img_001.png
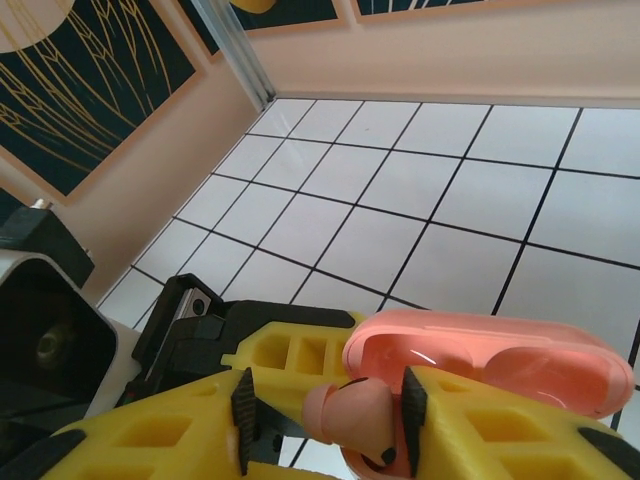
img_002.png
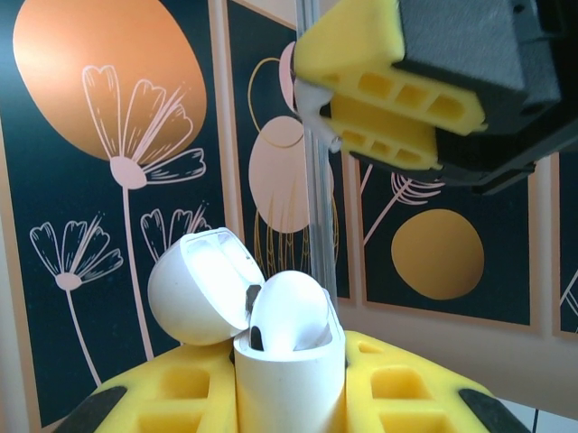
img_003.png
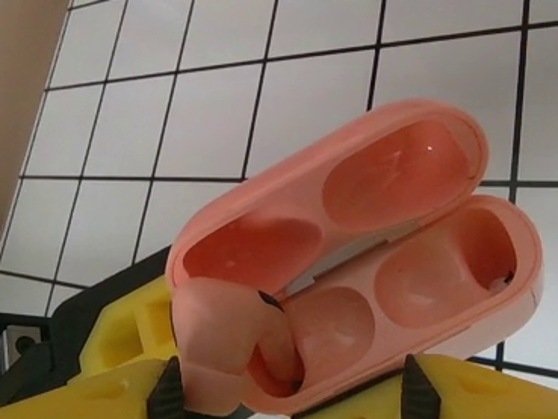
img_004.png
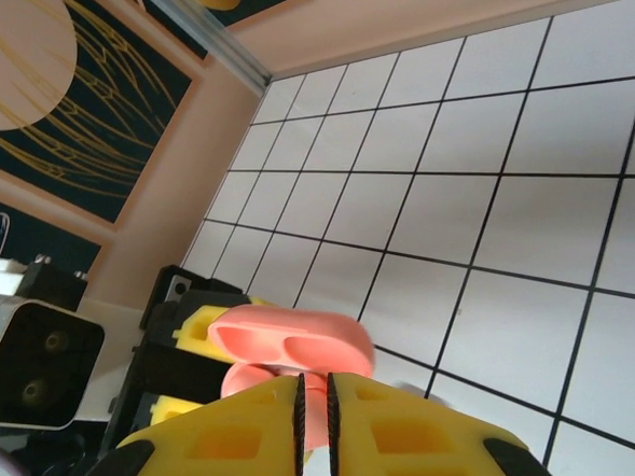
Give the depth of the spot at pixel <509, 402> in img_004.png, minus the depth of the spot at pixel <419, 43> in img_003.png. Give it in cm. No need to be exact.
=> -7 centimeters
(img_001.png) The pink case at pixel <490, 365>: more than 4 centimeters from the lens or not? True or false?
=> true
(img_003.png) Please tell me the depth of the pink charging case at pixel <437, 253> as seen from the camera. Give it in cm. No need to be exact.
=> 12 centimeters
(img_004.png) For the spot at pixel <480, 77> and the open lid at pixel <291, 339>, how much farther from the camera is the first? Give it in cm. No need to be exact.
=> 36 centimeters
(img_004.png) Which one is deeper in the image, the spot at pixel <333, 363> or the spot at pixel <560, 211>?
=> the spot at pixel <560, 211>
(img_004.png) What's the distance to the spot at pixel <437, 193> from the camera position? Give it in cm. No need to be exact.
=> 46 centimeters
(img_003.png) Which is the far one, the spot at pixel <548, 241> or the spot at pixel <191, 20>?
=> the spot at pixel <191, 20>
